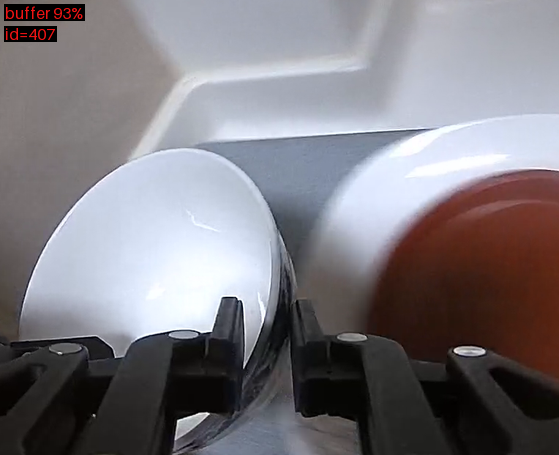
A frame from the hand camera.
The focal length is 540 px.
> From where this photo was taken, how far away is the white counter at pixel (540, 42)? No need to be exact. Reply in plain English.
Around 35 cm.
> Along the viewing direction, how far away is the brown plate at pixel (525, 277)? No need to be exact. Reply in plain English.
The brown plate at pixel (525, 277) sits about 25 cm away.
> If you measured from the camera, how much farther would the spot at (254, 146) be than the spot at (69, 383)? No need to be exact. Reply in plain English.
Estimated 31 cm.
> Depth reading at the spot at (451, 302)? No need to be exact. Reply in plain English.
26 cm or so.
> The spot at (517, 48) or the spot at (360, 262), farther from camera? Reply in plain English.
The spot at (517, 48) is further away.
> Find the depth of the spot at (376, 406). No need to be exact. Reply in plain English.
8 cm from the camera.
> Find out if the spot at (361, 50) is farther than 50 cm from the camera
no
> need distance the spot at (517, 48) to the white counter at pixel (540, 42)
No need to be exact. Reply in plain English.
About 2 cm.
